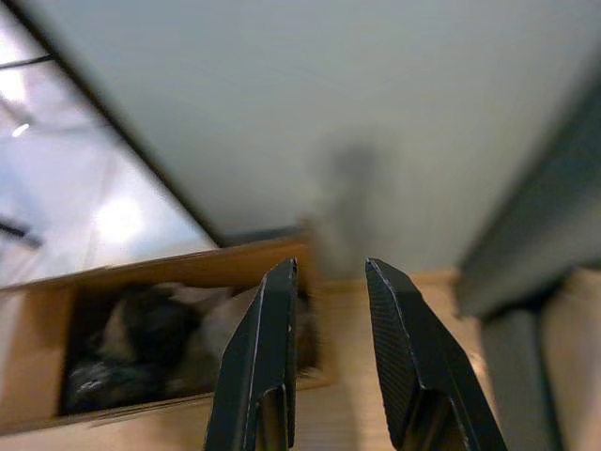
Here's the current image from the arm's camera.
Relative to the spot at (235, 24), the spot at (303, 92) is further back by 5.8 cm.
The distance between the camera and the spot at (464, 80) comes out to 31.9 cm.
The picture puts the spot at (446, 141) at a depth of 39.0 cm.
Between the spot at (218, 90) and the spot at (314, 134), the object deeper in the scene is the spot at (314, 134).
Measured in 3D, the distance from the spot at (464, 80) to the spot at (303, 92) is 13.4 cm.
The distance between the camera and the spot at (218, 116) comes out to 35.2 cm.
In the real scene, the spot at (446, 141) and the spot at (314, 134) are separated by 13.6 cm, point to point.
